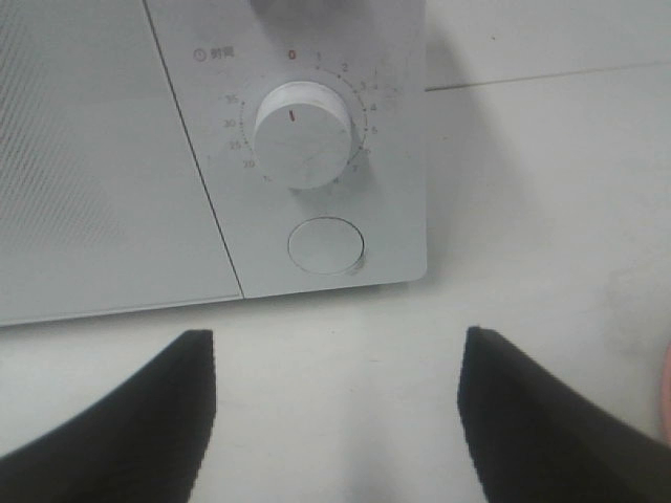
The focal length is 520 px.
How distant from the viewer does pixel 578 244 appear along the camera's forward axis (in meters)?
0.287

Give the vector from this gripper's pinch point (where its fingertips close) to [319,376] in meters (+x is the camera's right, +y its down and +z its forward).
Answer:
(-0.008, 0.035, 0.120)

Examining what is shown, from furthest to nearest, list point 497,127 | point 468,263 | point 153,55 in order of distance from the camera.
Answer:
point 497,127
point 468,263
point 153,55

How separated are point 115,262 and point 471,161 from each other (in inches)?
9.26

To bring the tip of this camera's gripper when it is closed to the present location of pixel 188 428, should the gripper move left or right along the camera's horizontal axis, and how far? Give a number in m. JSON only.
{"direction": "left", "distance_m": 0.028}

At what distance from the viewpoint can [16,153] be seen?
0.209 meters

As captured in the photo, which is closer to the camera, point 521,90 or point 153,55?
point 153,55

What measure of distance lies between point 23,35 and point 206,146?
7.0 cm

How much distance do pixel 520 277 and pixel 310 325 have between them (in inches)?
4.36

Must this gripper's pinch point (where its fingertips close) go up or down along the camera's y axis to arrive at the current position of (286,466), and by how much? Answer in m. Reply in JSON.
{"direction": "down", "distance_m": 0.062}

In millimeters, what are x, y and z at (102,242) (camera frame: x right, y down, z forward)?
(-105, 5, 237)

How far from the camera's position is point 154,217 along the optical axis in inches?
8.98

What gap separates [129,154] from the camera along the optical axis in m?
0.209

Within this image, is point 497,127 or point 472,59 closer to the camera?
point 497,127

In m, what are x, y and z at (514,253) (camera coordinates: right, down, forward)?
(0.097, 0.012, 0.287)

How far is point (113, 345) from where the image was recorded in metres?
0.273

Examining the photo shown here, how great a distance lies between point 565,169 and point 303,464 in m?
0.247

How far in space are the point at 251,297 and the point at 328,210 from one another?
67mm

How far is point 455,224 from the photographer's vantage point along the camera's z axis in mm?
311

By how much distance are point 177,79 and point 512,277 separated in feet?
0.613

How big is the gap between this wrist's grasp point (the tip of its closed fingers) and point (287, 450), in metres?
0.112

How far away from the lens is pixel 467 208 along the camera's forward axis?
322 mm

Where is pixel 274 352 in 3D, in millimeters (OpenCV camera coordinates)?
(-30, 59, 255)

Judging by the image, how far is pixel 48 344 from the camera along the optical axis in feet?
0.919

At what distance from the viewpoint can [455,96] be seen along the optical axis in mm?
435

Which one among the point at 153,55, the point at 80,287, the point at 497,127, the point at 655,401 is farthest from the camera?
the point at 497,127
